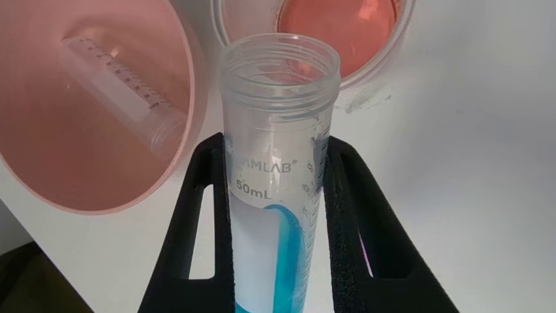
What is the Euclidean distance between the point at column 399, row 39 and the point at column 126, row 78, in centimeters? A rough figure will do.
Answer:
17
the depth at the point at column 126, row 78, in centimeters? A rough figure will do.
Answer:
26
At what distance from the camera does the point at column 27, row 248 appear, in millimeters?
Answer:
1247
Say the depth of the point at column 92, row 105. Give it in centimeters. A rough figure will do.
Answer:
30
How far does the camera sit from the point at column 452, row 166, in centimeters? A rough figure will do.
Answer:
27
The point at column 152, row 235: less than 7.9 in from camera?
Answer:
No.
